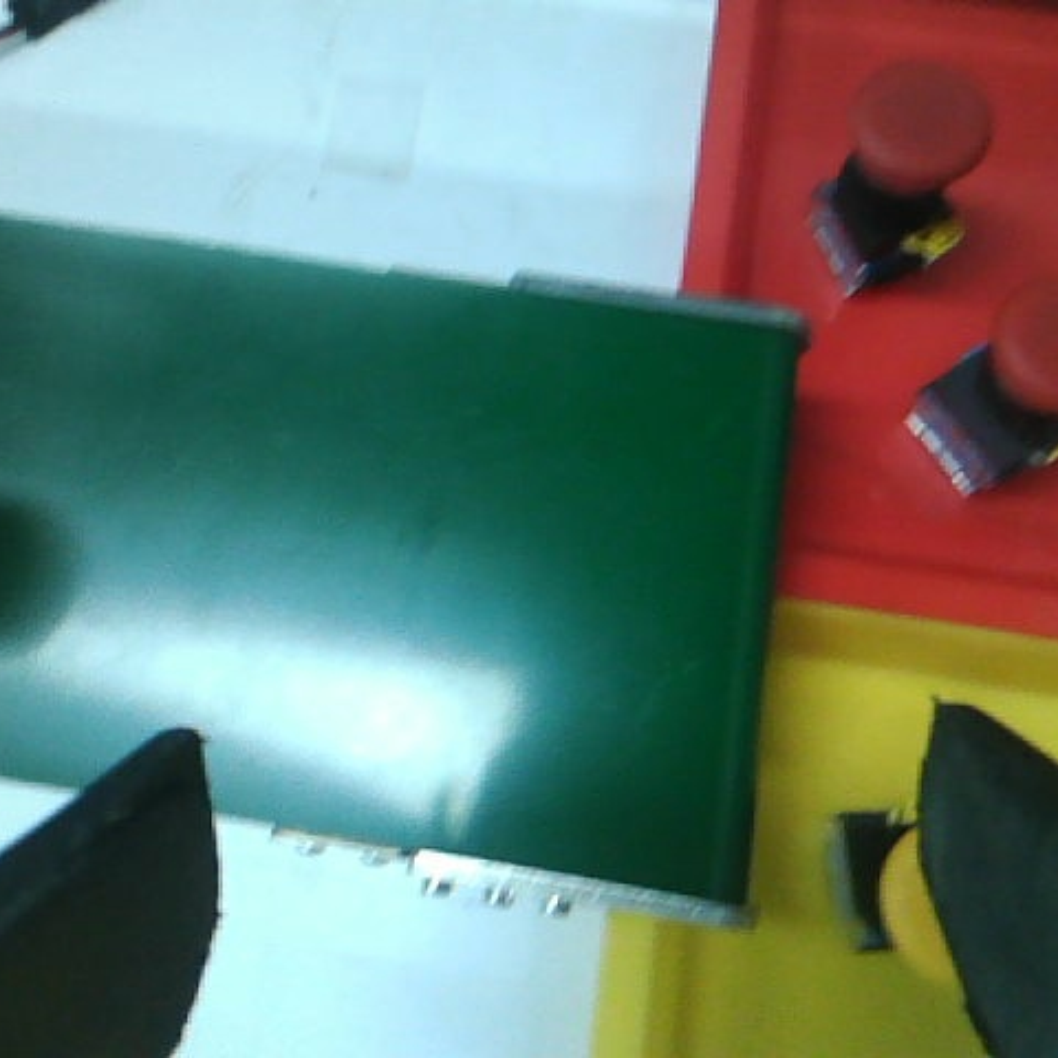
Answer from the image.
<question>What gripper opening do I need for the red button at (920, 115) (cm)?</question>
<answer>3.6</answer>
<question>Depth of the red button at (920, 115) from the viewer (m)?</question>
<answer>0.294</answer>
